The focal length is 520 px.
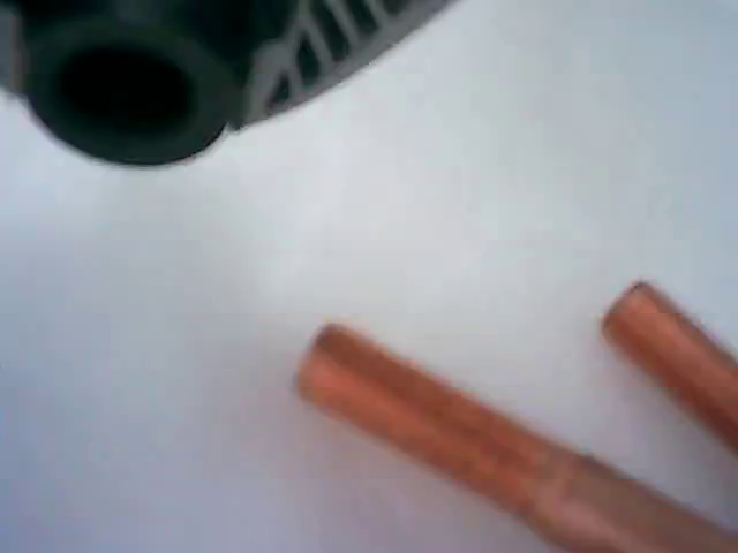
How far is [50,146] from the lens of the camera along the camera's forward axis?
14.8 cm

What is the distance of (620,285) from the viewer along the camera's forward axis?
0.529 ft

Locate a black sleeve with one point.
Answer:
(121, 99)
